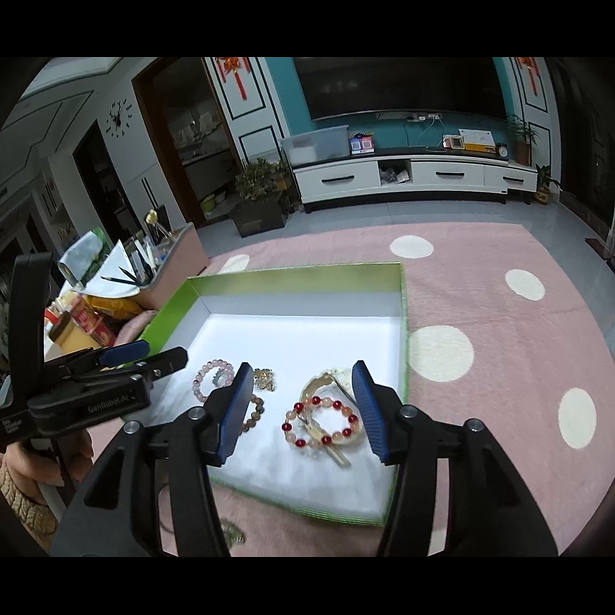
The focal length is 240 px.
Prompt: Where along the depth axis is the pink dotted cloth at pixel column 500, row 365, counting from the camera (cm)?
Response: About 16.7cm

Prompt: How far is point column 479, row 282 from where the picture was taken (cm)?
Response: About 25.0cm

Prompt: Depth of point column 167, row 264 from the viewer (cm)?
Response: About 38.6cm

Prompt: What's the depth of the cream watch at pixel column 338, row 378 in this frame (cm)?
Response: About 17.4cm

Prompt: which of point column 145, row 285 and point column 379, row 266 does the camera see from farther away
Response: Point column 145, row 285

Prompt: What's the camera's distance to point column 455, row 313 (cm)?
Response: About 23.0cm

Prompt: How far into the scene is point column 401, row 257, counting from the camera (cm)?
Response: About 33.0cm

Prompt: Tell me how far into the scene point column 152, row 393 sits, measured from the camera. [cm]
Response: About 23.4cm

